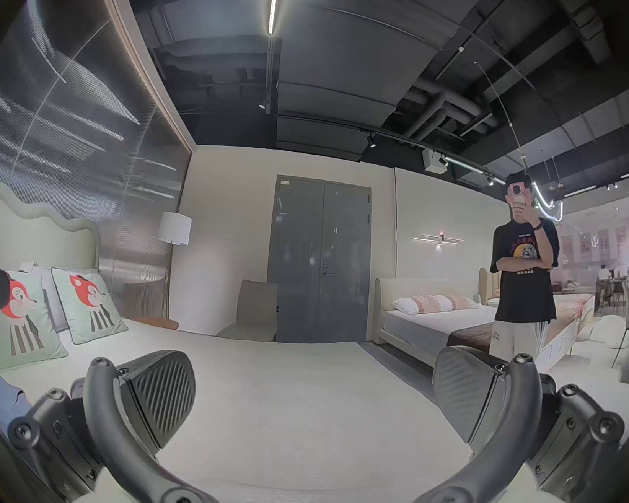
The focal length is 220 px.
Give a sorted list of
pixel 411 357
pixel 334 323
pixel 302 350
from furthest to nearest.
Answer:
pixel 334 323 > pixel 411 357 > pixel 302 350

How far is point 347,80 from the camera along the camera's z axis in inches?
65.44

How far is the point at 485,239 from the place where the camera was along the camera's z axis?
11.662 feet

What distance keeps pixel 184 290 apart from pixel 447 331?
3.06m

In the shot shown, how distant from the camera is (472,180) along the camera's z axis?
352.4 centimetres

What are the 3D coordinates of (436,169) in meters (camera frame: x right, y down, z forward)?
(2.239, -1.502, 3.402)

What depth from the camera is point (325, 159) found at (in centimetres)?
312.8

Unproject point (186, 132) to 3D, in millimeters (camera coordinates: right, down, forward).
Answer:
(-1757, -1612, 2348)

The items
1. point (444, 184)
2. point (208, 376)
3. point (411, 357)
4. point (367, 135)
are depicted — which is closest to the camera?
point (208, 376)

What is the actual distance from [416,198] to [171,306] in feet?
13.44

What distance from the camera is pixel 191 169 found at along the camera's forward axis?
2.76 metres

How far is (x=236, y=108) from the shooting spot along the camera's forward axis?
304.8 cm

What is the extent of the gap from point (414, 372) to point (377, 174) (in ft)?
9.34

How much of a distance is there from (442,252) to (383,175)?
1.64m

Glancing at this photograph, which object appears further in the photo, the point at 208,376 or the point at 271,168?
the point at 271,168

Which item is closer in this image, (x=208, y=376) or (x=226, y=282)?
(x=208, y=376)

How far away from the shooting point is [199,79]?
2.38 m

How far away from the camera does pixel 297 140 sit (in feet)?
9.24

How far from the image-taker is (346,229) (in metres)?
3.08

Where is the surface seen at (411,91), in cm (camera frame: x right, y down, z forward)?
(140.2, -231.0, 238.5)

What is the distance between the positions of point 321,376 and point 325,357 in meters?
0.24

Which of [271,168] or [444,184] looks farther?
[444,184]

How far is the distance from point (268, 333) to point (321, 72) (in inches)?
94.49
